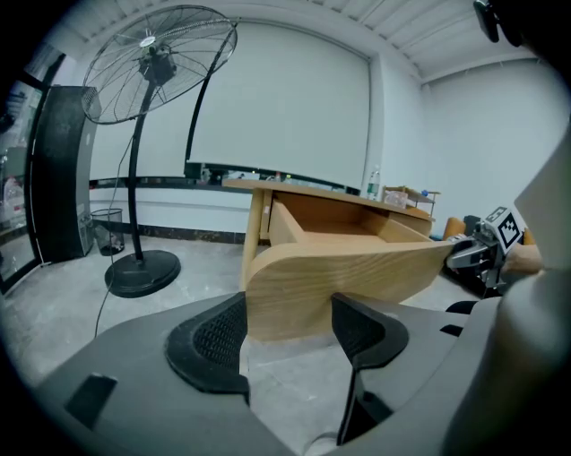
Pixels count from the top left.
Prompt: How far away from the viewer does pixel x=385, y=139 sit, in cm? No need to be exact.
Response: I'd estimate 103 centimeters.

Prompt: Pick the nearer of pixel x=177, y=277 and pixel x=291, y=167.
Response: pixel x=177, y=277

Prompt: Estimate the real-world distance between pixel x=341, y=164 and the white screen at x=277, y=116. In cm, please. No need to be exact.
Response: Roughly 75 centimeters.

Prompt: The white screen at x=277, y=116 is how far from the camera, in cm? No need to be exact.
Response: Maybe 98 centimeters.

Prompt: Has pixel x=393, y=144 got more than 80 centimeters of space between it and the camera? Answer yes or no.
Response: yes

Prompt: Is it pixel x=394, y=242 or pixel x=259, y=108 that's closer to the camera?
Response: The nearer one is pixel x=394, y=242.

Prompt: pixel x=341, y=164 further than 200 centimeters from cam
Answer yes or no.
Response: no

